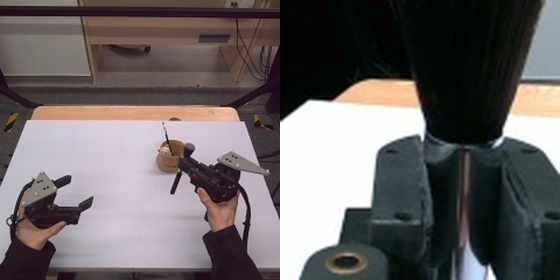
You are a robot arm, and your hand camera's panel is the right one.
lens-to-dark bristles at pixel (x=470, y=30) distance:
7.7 cm.
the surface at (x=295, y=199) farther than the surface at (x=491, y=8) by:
42.8 cm.
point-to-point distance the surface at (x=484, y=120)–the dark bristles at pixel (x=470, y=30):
1.7 cm.
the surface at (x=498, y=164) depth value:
9.2 cm.
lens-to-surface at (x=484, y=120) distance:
8.7 cm.
